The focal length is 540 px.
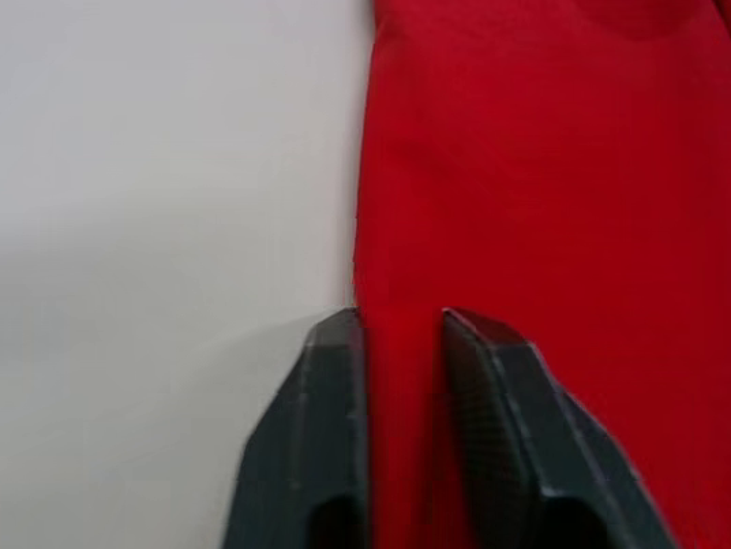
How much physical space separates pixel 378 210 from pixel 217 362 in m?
0.044

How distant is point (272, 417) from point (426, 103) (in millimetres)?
83

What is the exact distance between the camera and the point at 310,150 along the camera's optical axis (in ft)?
0.396

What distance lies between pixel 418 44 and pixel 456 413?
0.296 ft

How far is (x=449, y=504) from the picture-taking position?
86 mm

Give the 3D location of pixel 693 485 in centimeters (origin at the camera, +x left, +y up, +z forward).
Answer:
(-5.6, -3.6, 9.2)

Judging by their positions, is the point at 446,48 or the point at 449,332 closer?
the point at 449,332

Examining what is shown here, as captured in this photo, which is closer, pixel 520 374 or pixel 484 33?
pixel 520 374

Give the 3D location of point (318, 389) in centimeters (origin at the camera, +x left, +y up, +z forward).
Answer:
(0.6, -1.4, 6.7)

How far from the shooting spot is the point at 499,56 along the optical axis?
0.136 m

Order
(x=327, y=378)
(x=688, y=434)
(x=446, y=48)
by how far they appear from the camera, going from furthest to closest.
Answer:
1. (x=446, y=48)
2. (x=688, y=434)
3. (x=327, y=378)

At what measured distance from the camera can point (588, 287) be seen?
0.362ft

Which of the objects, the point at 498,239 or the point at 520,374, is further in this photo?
the point at 498,239

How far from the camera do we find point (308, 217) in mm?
112

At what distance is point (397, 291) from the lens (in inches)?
3.99

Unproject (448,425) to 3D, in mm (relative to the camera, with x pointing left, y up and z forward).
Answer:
(-14, -25, 90)

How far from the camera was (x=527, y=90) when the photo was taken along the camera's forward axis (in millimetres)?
132

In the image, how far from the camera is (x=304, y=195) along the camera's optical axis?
11.5 centimetres

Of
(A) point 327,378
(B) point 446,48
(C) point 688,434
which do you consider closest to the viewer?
(A) point 327,378

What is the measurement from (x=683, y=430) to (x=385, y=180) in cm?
7.3

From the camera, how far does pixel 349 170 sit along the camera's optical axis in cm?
11.8

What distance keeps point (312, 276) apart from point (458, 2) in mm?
87

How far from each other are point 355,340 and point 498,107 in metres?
0.079
